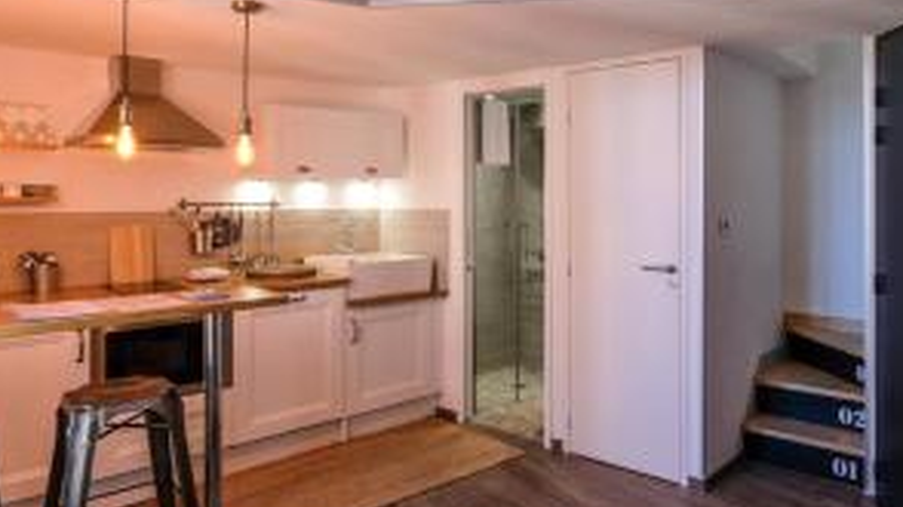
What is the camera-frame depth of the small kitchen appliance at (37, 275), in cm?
332.0
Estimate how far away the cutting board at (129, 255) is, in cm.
360.2
